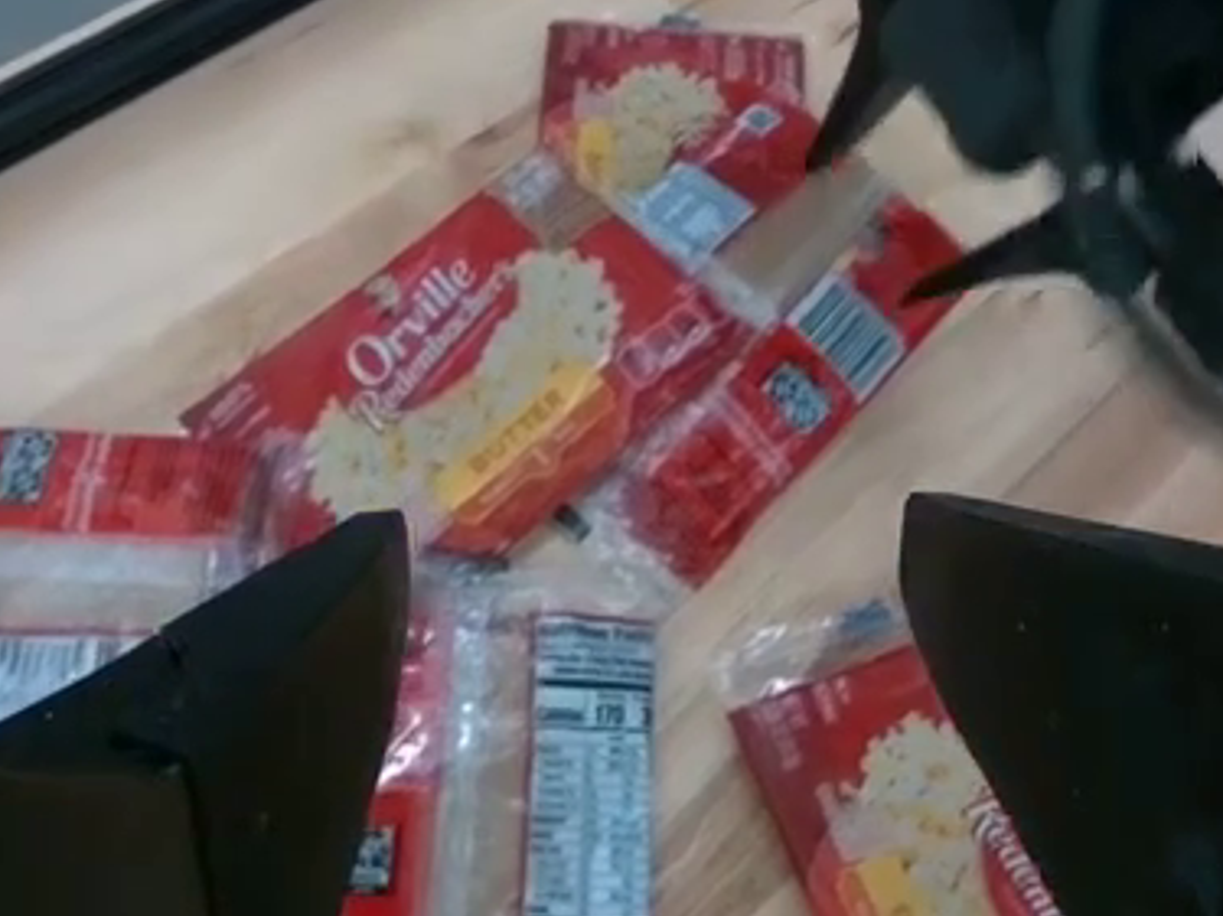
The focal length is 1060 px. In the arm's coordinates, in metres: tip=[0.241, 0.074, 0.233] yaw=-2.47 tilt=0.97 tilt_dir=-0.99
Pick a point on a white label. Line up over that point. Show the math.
White label: pixel (591, 699)
Going straight down, the gripper lands at: (488, 882)
Offset right in the image ≈ 0.027 m
Offset up in the image ≈ 0.048 m
Image right, in the arm's axes = (cos(yaw), sin(yaw)) = (cos(-2.47), sin(-2.47)) = (-0.783, -0.622)
Image up, in the arm's axes = (-sin(yaw), cos(yaw)) = (0.622, -0.783)
Move = offset right * image right + offset up * image up = 0.027 * (-0.783, -0.622) + 0.048 * (0.622, -0.783) = (0.009, -0.054) m
New position = tip + move = (0.241, 0.074) + (0.009, -0.054) = (0.250, 0.020) m
Length of the move = sqrt(0.009^2 + (-0.054)^2) = 0.055 m
Lined up before moving (within 0.02 m)? 0.055 >= 0.02, so no
